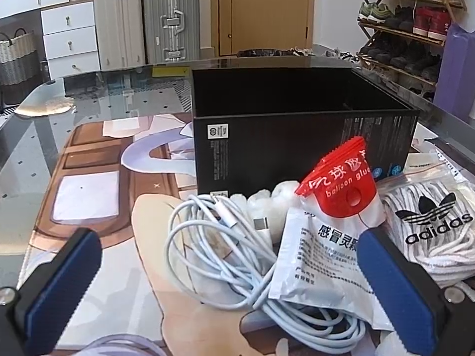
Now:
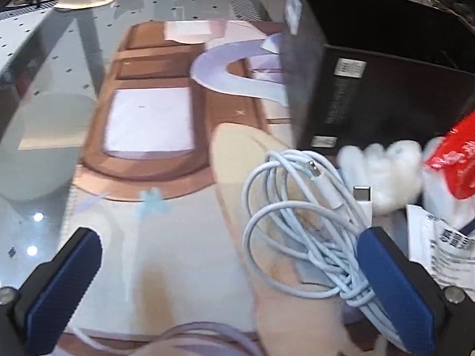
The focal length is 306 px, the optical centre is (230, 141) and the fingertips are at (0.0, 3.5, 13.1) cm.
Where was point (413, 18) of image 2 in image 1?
[300, 79]
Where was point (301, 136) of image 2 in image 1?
[199, 194]
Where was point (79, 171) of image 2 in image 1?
[33, 235]
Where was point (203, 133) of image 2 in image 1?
[127, 202]
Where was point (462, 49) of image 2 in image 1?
[359, 94]
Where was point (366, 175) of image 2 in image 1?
[247, 213]
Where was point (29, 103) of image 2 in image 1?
out of view
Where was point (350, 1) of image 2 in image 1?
[232, 79]
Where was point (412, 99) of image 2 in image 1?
[290, 146]
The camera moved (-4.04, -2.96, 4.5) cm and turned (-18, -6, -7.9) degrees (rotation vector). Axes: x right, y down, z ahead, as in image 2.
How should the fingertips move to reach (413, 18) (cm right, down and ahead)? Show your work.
Match in image 1: (300, 79)
Lens distortion: too large to triangulate
Estimated depth ~ 22.0 cm
Right of the camera ~ 16.3 cm
Down from the camera ~ -10.9 cm
Offset = (right, down, depth) - fingertips = (16.3, -10.9, 22.0) - (0.0, 3.5, 13.1) = (16.3, -14.4, 8.9) cm
Is that point where the fingertips would close? no
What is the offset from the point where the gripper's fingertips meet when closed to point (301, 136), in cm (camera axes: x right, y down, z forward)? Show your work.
Match in image 1: (199, 194)
Lens distortion: small
Corrected for the turn = (199, 194) rotated by (18, 6, 7.9) degrees = (231, 95)
Disparity in x = 231 - 301 = -70 px
Pixels from centre = 231 - 230 = 1 px
Depth = (focal length * move right - pixels from centre * move ahead) / disparity = (306 * (-4.04) - 1 * 4.5) / (-70) = (-1236.24 - 4.5) / (-70) = -1240.74 / (-70) = 17.7 cm
Right of the camera = (x - centre x) * depth / focal length = (301 - 230) * 17.7 / 306 = 4.1 cm
Down from the camera = (y - centre y) * depth / focal length = (136 - 141) * 17.7 / 306 = -0.3 cm
Offset = (right, down, depth) - fingertips = (4.1, -0.3, 17.7) - (0.0, 3.5, 13.1) = (4.1, -3.8, 4.6) cm
Is that point where the fingertips would close? no
